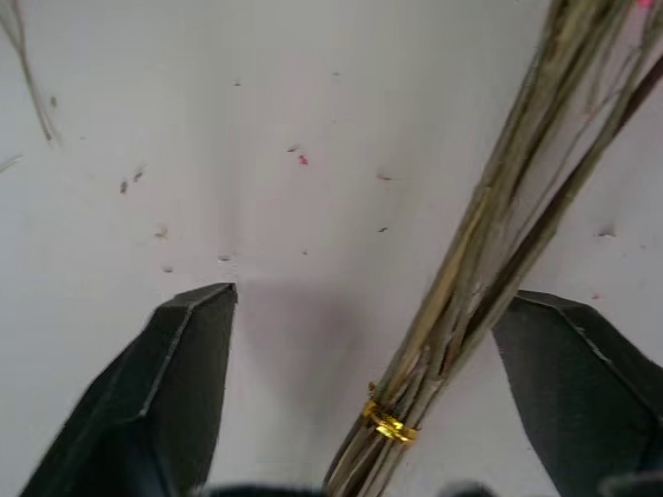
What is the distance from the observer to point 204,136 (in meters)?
0.108

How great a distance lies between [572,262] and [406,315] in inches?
1.47

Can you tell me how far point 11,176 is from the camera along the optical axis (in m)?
0.112

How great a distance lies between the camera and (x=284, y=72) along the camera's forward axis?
105 millimetres

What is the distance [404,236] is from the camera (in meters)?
0.106

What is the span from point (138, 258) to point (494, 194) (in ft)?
0.267

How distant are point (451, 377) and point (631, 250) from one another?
47 mm

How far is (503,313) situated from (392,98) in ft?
0.170

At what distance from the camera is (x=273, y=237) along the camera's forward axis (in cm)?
10.8

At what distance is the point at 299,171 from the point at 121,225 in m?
0.045

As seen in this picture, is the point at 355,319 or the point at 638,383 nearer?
the point at 638,383

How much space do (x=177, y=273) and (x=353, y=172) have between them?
0.048m

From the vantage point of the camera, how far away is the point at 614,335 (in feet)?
0.241

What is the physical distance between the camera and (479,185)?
0.301ft

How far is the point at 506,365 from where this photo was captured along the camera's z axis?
8.9 cm

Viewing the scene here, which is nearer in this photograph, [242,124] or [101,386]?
[101,386]

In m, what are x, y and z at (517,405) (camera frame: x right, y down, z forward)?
(0.034, 0.029, 0.086)

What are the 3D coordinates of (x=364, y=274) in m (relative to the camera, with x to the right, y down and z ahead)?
(0.008, 0.006, 0.107)

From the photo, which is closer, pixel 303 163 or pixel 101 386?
pixel 101 386

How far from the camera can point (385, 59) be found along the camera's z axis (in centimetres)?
10.3

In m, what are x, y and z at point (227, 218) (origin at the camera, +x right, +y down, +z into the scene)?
(-0.024, -0.007, 0.109)
